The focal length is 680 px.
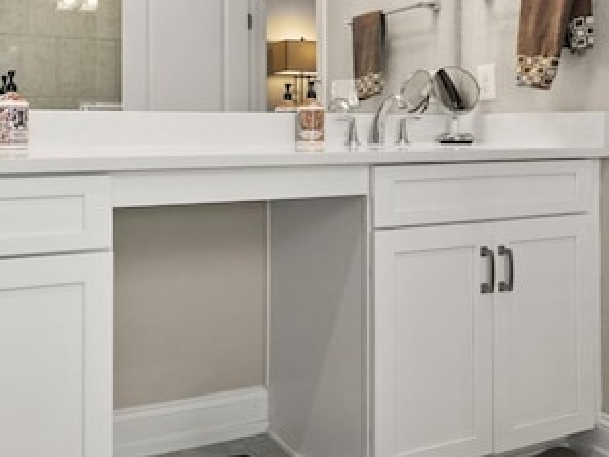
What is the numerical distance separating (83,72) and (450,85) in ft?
3.99

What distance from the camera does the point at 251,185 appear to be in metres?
1.50

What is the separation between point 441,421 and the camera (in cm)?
180

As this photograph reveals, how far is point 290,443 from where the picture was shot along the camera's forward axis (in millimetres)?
2082

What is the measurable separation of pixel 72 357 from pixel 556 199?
52.6 inches

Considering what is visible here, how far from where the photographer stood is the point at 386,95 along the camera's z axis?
2.27 m

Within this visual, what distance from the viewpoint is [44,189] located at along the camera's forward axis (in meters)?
1.21

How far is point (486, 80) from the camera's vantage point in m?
2.33

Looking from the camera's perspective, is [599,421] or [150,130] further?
[599,421]

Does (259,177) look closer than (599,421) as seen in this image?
Yes

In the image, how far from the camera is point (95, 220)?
4.18 feet

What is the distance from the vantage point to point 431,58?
2347 mm

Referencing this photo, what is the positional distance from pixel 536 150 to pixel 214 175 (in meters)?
0.90

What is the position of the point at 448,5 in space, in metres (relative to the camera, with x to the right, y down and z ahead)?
(0.49, -0.77, 2.35)

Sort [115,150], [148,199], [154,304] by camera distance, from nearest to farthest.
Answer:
[148,199], [115,150], [154,304]

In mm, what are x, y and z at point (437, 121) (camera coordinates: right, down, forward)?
(445, -373, 2378)

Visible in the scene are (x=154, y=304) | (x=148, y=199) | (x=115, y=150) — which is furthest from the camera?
(x=154, y=304)

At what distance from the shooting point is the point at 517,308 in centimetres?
189

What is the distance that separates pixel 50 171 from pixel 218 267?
3.08ft

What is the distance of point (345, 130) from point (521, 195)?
1.85 ft

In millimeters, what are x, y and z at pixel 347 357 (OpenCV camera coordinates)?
(96, 312, 1783)

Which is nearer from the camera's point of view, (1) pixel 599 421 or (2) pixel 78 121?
(2) pixel 78 121

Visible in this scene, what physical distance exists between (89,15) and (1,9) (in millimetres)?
229
